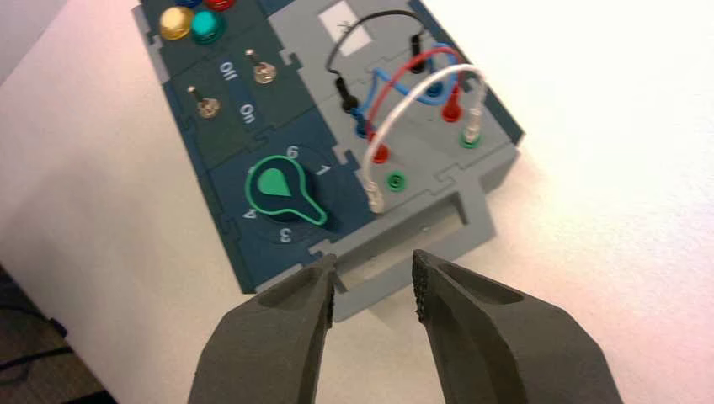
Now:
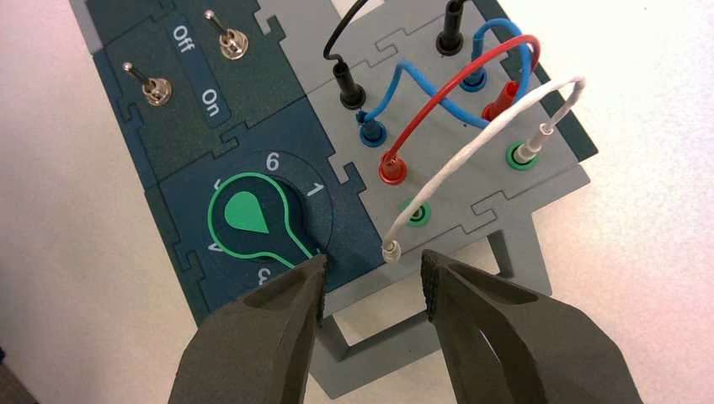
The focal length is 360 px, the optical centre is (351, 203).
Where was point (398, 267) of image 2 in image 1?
[384, 220]
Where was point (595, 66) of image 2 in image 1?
[541, 83]
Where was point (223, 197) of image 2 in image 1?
[257, 173]
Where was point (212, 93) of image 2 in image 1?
[249, 107]
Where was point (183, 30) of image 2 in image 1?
[228, 65]
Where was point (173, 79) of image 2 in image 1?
[220, 98]
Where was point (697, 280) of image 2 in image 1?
[632, 244]
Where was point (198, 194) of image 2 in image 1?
[237, 178]
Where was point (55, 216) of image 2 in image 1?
[114, 218]
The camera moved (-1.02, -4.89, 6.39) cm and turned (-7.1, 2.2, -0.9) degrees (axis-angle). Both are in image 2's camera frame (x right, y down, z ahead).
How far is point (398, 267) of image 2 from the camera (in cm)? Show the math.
Match in image 1: (384, 220)
Lens distortion: small
Without the rotation = (384, 220) rotated by (7.1, -2.2, 0.9) degrees = (370, 176)
Shift in y = 176 - 267 = -91 px
Pixels from centre = 176 - 203 = -27 px
Depth = (focal length × move down - pixels from centre × move ahead) / shift = (360 × (-4.89) - (-27) × 6.39) / (-91) = (-1760.4 - (-172.53)) / (-91) = -1587.87 / (-91) = 17.4 cm
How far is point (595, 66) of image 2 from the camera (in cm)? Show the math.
Match in image 1: (541, 83)
Lens distortion: small
Without the rotation = (541, 83) rotated by (7.1, -2.2, 0.9) degrees = (535, 37)
Shift in x = 535 - 595 = -60 px
Pixels from centre = 535 - 351 = 184 px
Depth = (focal length × move right - pixels from centre × move ahead) / shift = (360 × (-1.02) - 184 × 6.39) / (-60) = (-367.2 - 1175.76) / (-60) = -1542.96 / (-60) = 25.7 cm
